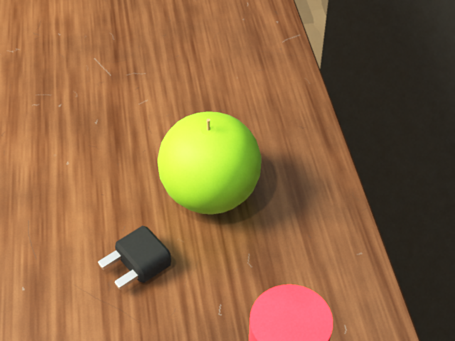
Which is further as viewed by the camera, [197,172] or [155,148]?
[155,148]

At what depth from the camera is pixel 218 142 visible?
545 millimetres

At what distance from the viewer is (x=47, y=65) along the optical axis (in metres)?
0.711

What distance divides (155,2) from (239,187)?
302mm

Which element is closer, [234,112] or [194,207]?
[194,207]

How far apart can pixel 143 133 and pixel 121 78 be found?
0.250ft

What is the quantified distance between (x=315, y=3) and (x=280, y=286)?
2038 millimetres

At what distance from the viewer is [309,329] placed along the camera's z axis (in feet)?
0.878

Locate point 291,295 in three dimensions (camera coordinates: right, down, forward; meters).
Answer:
(0.024, 0.046, 0.277)

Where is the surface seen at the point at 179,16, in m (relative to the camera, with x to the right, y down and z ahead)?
(-0.049, -0.156, 0.758)

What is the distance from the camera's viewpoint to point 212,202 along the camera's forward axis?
0.553 meters

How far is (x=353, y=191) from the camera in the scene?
607mm

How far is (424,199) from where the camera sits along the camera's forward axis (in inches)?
51.80

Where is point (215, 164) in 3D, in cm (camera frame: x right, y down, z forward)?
(-0.8, -0.4, 54.0)

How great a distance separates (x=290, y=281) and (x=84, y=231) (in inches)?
6.49

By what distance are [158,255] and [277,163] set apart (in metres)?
0.142

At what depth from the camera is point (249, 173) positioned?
21.85 inches

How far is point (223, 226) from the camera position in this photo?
1.919 ft

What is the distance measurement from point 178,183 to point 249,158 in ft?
0.183

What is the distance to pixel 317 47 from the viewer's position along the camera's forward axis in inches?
82.44

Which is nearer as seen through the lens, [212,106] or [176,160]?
[176,160]
